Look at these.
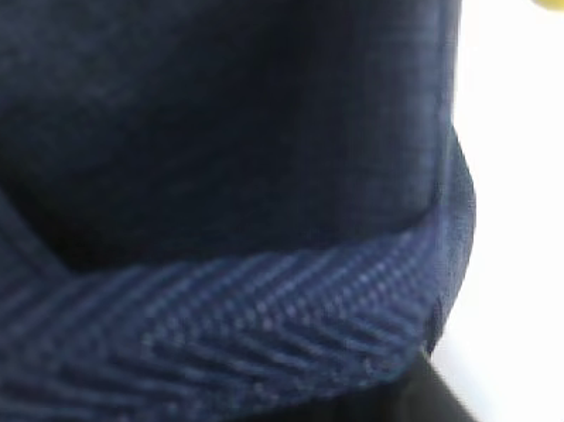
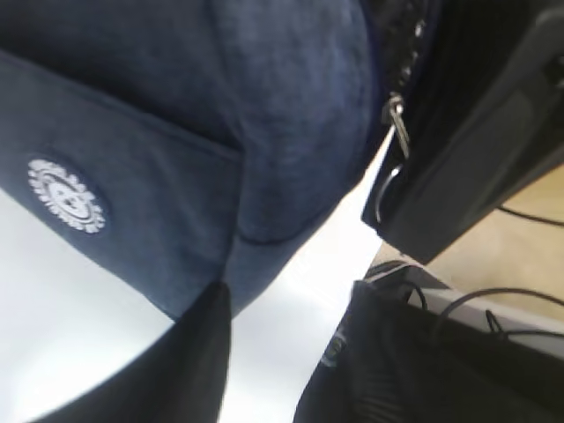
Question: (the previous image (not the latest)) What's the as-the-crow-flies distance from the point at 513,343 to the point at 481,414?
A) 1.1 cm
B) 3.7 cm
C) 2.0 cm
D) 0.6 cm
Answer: B

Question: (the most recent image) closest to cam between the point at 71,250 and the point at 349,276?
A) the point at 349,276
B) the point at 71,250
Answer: B

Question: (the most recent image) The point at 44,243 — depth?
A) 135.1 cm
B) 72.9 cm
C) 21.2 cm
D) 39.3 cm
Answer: C

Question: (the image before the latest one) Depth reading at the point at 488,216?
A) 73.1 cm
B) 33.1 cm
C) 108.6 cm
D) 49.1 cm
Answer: B

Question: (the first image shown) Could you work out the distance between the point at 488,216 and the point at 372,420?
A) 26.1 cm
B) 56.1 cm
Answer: A

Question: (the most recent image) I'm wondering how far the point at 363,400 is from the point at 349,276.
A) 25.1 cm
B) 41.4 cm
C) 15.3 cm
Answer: C

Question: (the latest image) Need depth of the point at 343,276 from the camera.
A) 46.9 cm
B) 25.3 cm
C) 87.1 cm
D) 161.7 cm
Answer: B

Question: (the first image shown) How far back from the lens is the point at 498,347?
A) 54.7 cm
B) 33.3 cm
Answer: B

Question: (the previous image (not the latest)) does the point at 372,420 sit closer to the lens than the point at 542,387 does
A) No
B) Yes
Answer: B

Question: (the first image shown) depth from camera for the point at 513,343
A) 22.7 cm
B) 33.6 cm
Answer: B

